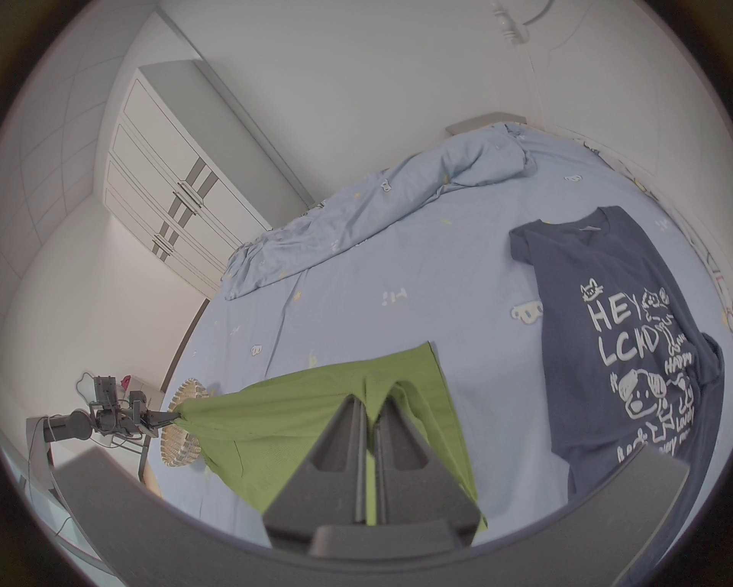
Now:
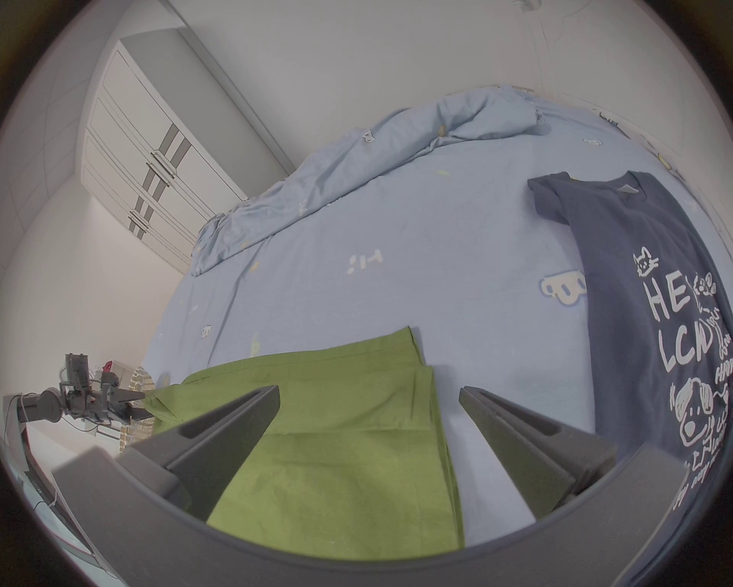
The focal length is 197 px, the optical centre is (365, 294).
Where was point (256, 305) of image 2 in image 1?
[307, 328]
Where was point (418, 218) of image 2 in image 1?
[430, 263]
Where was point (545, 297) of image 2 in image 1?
[513, 320]
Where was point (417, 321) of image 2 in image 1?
[433, 337]
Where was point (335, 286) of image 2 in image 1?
[374, 315]
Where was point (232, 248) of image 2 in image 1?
[269, 277]
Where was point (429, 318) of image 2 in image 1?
[440, 335]
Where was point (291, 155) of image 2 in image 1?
[308, 186]
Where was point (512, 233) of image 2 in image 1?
[494, 275]
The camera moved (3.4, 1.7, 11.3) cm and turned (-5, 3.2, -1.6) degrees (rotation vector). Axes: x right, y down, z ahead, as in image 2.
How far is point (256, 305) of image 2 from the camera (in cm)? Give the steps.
In image 1: (307, 328)
Lens distortion: too large to triangulate
Estimated depth ≈ 32.5 cm
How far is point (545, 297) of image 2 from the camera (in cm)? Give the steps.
In image 1: (513, 320)
Lens distortion: too large to triangulate
Estimated depth ≈ 13.5 cm
